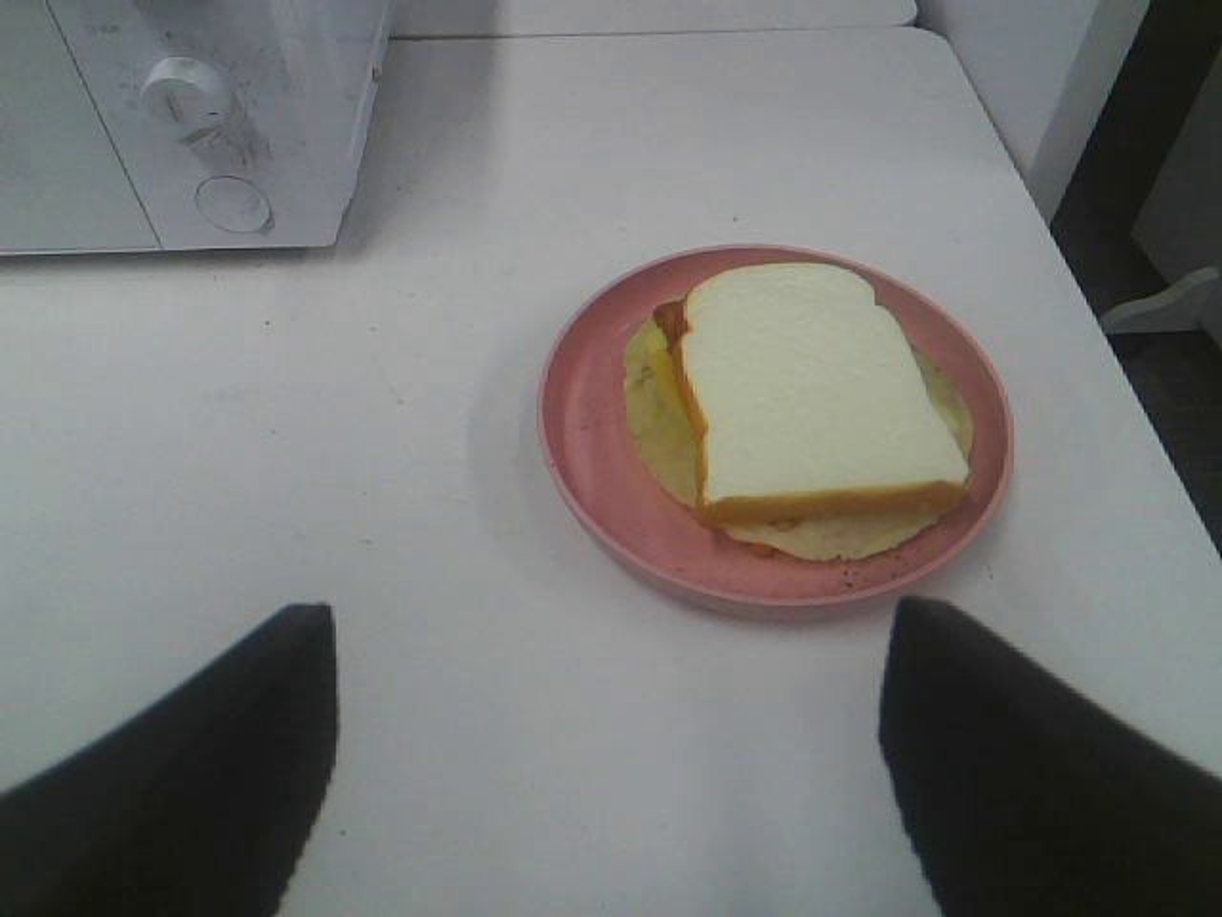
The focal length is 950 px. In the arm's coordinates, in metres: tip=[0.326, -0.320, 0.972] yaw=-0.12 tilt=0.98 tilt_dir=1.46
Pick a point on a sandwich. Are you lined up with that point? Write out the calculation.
Sandwich: at (812, 392)
Going straight down, the gripper lands: below the image
Gap right in the image ≈ 0.090 m
Gap up in the image ≈ 0.198 m
Image right, in the arm's axes = (cos(yaw), sin(yaw)) = (cos(-0.12), sin(-0.12)) = (0.993, -0.120)
Image up, in the arm's axes = (-sin(yaw), cos(yaw)) = (0.120, 0.993)
Move = gap right × image right + gap up × image up = 0.090 × (0.993, -0.120) + 0.198 × (0.120, 0.993) = (0.113, 0.186) m
New position = tip + move = (0.326, -0.320) + (0.113, 0.186) = (0.439, -0.134) m
Length of the move = √(0.113² + 0.186²) = 0.218 m
Lined up (within 0.02 m)? 0.218 ≥ 0.02, so no
